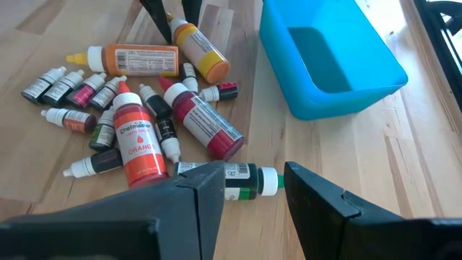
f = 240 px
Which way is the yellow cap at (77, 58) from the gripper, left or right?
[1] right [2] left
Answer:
2
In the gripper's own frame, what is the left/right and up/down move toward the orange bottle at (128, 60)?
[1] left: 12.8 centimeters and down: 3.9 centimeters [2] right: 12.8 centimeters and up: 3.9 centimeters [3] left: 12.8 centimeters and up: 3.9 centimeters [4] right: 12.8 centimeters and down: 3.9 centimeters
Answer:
3
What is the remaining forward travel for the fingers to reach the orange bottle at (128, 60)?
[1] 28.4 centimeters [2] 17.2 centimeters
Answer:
2
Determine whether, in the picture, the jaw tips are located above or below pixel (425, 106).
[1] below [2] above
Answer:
1
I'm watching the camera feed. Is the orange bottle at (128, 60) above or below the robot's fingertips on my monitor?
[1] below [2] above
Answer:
2
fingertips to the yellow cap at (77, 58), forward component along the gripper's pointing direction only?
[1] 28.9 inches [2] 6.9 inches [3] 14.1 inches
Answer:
2
